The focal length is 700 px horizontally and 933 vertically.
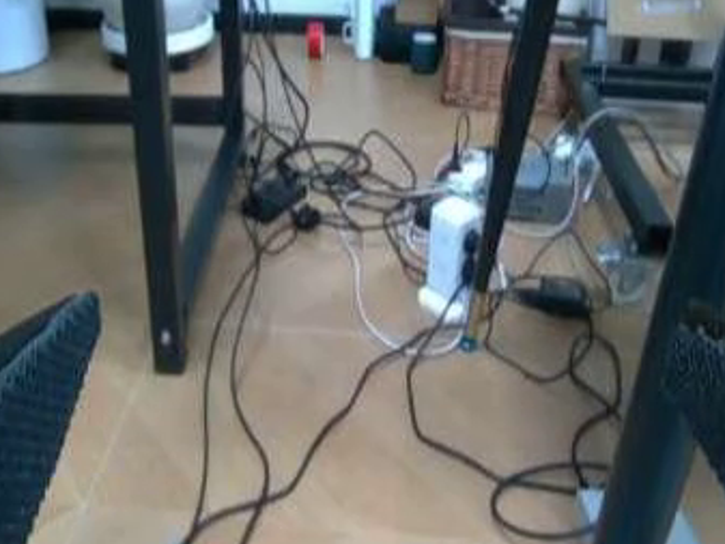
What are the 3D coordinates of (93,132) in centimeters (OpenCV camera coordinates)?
(-76.9, -29.9, 197.7)

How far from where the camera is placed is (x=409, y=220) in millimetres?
1635

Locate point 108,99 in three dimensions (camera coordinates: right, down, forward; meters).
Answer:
(-0.642, -0.325, 1.753)

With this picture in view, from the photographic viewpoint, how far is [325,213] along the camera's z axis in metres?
1.653

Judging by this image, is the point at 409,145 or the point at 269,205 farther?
the point at 409,145

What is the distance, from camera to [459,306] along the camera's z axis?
134.5cm

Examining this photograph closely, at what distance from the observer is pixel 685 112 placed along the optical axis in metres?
2.194

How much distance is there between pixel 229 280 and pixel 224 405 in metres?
0.325

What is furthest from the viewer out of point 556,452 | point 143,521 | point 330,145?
point 330,145

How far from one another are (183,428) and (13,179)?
3.111 ft

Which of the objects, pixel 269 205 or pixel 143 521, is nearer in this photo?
pixel 143 521

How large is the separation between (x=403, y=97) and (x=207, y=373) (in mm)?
1262

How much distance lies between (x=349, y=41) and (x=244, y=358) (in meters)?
1.620

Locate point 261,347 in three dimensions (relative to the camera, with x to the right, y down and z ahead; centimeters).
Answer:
(-18.3, 10.4, 126.5)

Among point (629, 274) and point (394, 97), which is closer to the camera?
point (629, 274)

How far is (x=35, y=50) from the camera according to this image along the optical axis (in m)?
2.384

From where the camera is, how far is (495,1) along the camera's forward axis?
2.263 meters

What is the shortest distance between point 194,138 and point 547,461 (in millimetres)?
1265

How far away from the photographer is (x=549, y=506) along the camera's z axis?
39.66 inches

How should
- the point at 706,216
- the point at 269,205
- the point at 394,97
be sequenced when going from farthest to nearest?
the point at 394,97, the point at 269,205, the point at 706,216

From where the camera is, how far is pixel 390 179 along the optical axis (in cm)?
180.7

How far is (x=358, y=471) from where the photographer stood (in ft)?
3.443

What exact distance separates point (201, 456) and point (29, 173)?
1.021 m
